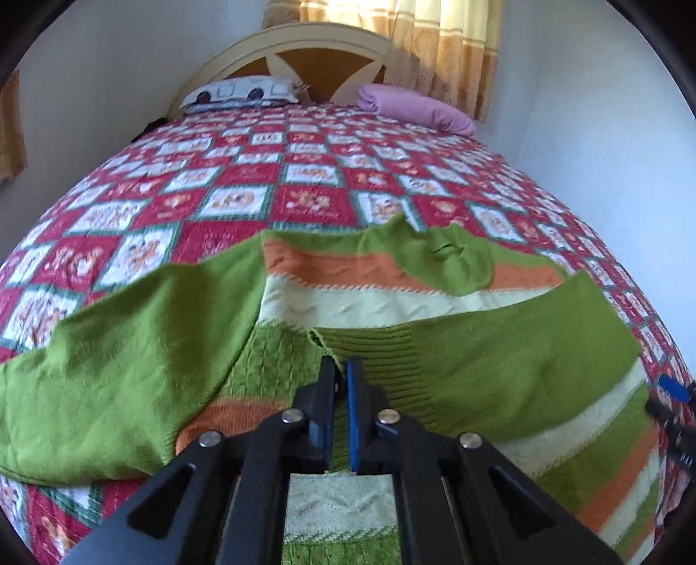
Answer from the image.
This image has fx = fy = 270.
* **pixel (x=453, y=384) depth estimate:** 14.6 cm.
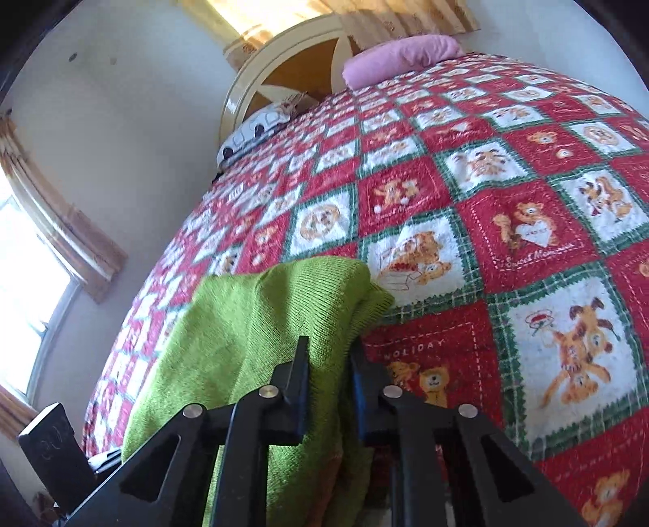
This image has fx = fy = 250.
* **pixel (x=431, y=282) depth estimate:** 14.8 cm.
